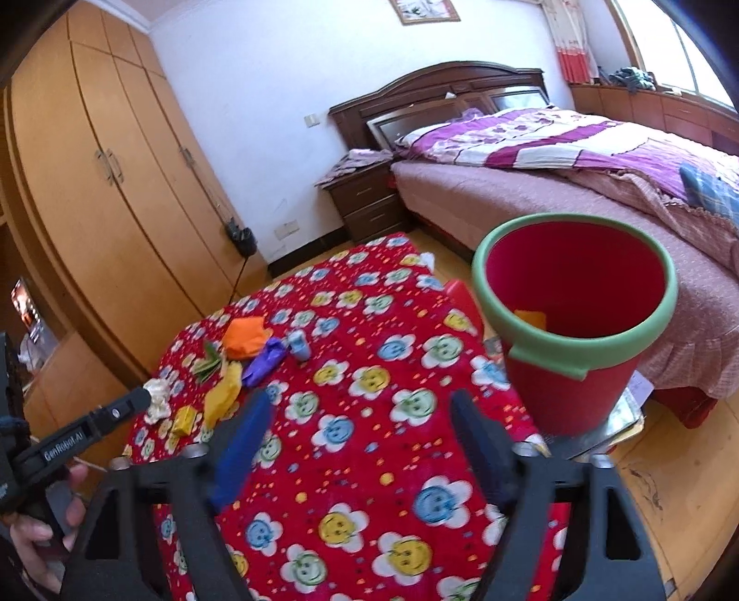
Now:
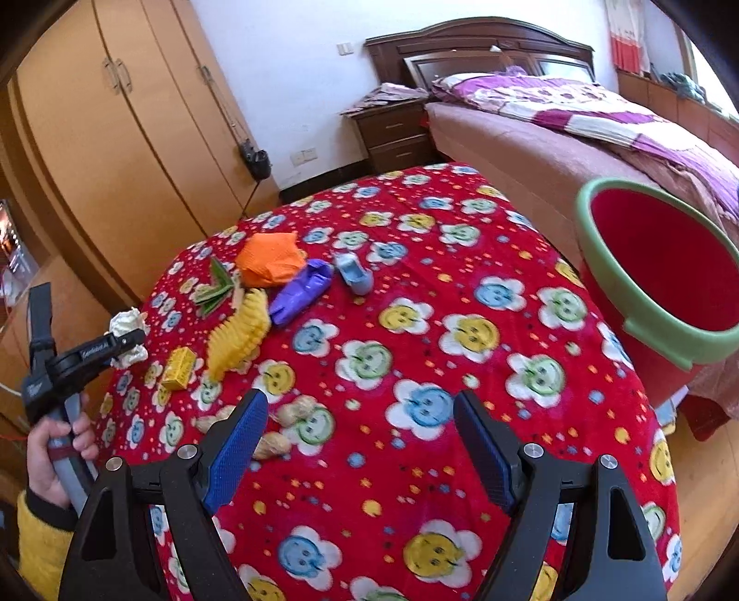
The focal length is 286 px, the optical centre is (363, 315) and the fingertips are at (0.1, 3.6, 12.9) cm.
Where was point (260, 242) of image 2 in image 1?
[238, 326]
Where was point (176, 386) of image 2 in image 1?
[183, 433]
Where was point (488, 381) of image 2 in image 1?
[377, 411]
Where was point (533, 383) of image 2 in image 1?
[410, 409]
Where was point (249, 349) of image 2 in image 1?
[230, 403]
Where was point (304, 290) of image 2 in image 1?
[266, 361]
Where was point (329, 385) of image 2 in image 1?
[280, 422]
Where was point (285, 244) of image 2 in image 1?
[255, 326]
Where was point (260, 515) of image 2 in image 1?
[236, 508]
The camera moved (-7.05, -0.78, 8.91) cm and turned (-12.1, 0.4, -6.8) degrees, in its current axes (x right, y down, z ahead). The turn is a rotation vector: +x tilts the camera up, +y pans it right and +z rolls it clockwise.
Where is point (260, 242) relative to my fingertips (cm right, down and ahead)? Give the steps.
Same point in image 1: (238, 326)
Lens distortion: too large to triangulate
Estimated depth ≈ 29.3 cm
Right of the camera ≈ -11.4 cm
Down from the camera ≈ -8.0 cm
From the fingertips = (right, down, depth) − fingertips = (-11.4, -8.0, 29.3) − (0.1, 3.6, 12.9) = (-11.5, -11.6, 16.4) cm
Between the fingers? no
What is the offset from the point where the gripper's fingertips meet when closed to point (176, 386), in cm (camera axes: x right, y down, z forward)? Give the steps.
Same point in image 1: (183, 433)
Lens distortion: too large to triangulate
Estimated depth ≈ 22.5 cm
Right of the camera ≈ -17.9 cm
Down from the camera ≈ 6.8 cm
From the fingertips = (right, down, depth) − fingertips = (-17.9, 6.8, 22.5) − (0.1, 3.6, 12.9) = (-18.0, 3.2, 9.6) cm
Between the fingers? no
